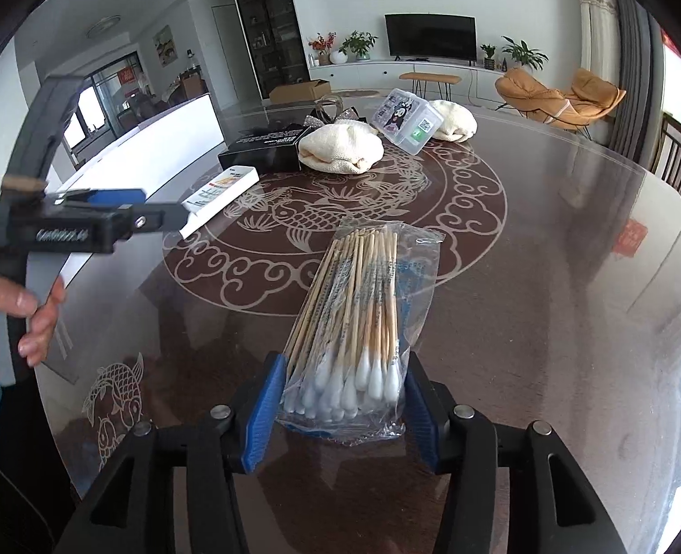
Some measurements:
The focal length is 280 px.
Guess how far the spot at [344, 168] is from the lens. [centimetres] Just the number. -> 23.4
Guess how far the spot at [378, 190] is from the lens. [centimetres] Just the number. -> 23.2
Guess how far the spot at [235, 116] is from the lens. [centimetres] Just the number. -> 60.3
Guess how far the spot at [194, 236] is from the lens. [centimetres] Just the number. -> 23.2
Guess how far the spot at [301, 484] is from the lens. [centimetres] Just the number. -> 9.5
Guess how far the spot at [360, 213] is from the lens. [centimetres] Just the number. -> 21.2
